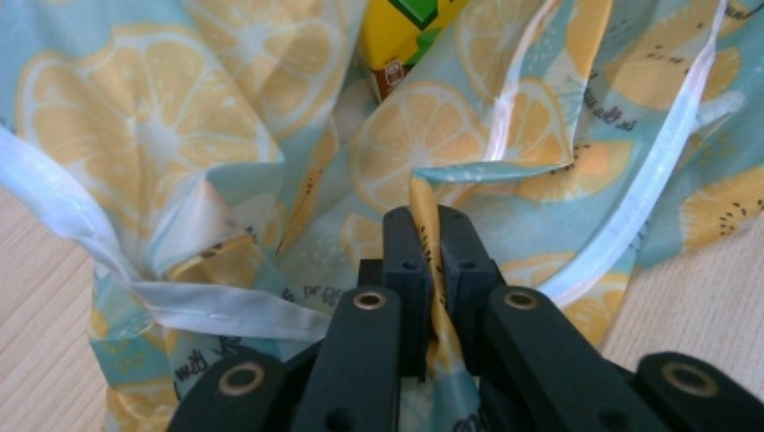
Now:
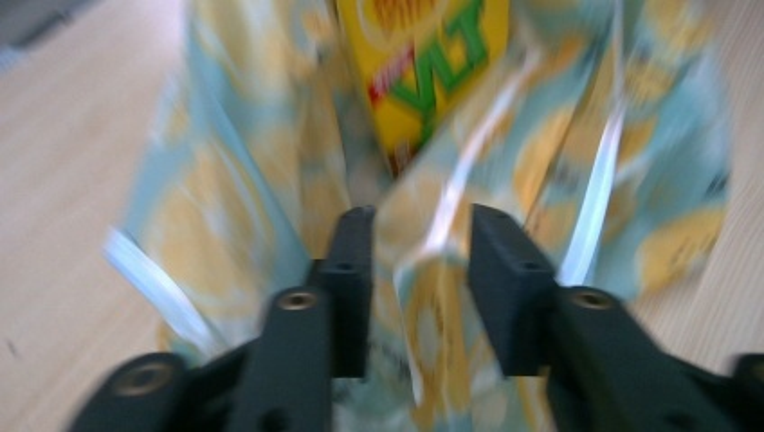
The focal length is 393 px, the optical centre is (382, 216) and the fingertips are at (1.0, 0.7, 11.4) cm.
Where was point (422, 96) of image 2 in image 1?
[422, 6]
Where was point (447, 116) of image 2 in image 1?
[451, 22]
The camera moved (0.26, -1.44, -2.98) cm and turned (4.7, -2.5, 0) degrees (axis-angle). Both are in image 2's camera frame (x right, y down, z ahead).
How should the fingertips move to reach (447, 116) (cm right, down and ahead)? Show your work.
Same point in image 1: (451, 22)
Lens distortion: small
With the camera's turn undone = (451, 22) rotated by (-4.7, 2.5, 0) degrees = (466, 59)
Shift in y = 59 - 116 = -57 px
Pixels from centre = 59 - 216 = -157 px
Depth = (focal length * move down - pixels from centre * move ahead) / shift = (393 * (-1.44) - (-157) * (-2.98)) / (-57) = (-565.92 - 467.86) / (-57) = -1033.78 / (-57) = 18.1 cm
Right of the camera = (x - centre x) * depth / focal length = (447 - 382) * 18.1 / 393 = 3.0 cm
Down from the camera = (y - centre y) * depth / focal length = (116 - 216) * 18.1 / 393 = -4.6 cm
From the fingertips = (right, down, depth) - fingertips = (3.0, -4.6, 18.1) - (1.0, 0.7, 11.4) = (2.0, -5.3, 6.7) cm
If I closed now, would that point be between the fingertips? no
